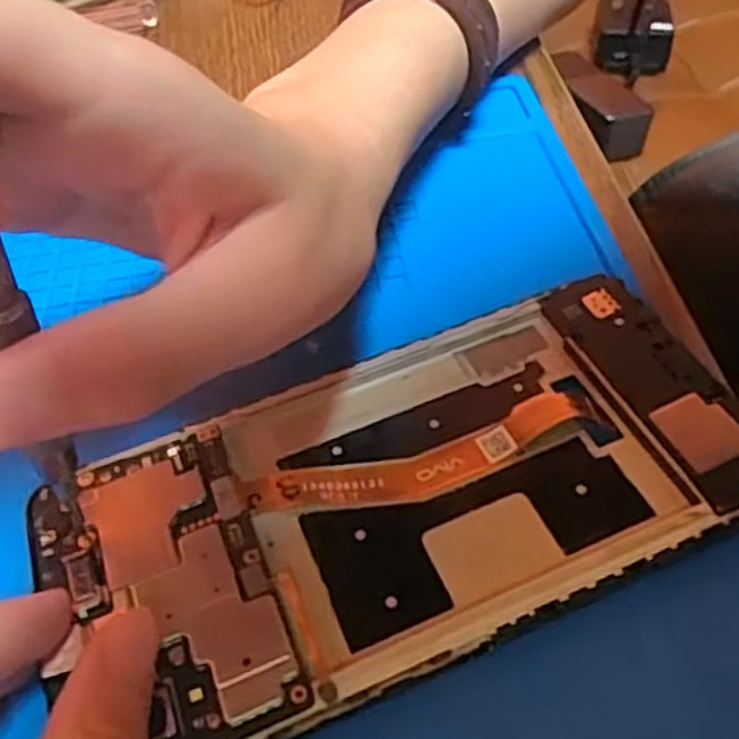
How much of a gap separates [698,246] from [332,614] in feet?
1.569

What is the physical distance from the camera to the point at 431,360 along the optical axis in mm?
203

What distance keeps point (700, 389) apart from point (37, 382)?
138 millimetres

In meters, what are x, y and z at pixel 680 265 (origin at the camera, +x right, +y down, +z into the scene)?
(0.212, -0.072, 0.565)

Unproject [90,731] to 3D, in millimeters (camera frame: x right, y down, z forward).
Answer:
(-43, 56, 135)

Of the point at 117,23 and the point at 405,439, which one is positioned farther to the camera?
the point at 117,23

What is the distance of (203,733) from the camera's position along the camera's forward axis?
0.150 metres

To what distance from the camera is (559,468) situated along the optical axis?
0.598 ft

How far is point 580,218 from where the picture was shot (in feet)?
0.761

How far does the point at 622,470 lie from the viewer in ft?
0.595

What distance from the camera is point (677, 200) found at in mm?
569

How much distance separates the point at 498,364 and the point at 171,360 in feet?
0.313

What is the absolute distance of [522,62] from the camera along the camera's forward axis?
0.989ft

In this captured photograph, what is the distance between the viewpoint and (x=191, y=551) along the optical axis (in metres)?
0.172

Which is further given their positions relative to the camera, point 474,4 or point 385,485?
point 474,4

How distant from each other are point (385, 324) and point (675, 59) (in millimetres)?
781

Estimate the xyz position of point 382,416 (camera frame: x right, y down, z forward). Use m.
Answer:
(0.003, 0.011, 0.195)

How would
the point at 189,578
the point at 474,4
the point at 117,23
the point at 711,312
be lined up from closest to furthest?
the point at 189,578
the point at 474,4
the point at 117,23
the point at 711,312

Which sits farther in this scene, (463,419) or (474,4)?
(474,4)

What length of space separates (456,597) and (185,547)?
0.055 meters

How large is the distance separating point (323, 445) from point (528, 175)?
0.116 metres

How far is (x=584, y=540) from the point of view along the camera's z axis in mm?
172

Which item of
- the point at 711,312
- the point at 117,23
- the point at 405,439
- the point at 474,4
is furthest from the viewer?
the point at 711,312
